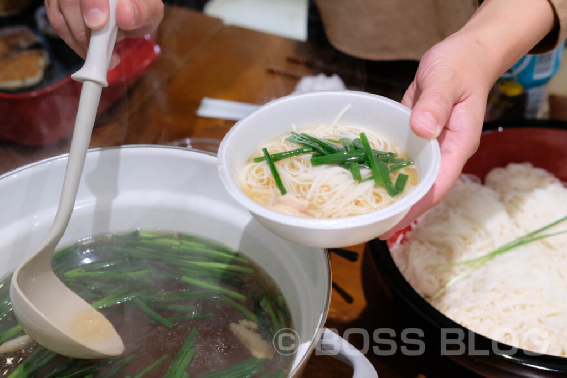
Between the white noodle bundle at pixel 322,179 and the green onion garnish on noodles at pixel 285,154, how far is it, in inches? 1.1 inches
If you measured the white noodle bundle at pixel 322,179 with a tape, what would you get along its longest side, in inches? 4.1 inches
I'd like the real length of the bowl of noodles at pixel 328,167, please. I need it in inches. 5.3 inches
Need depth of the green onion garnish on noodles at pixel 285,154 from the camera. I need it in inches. 14.8 inches
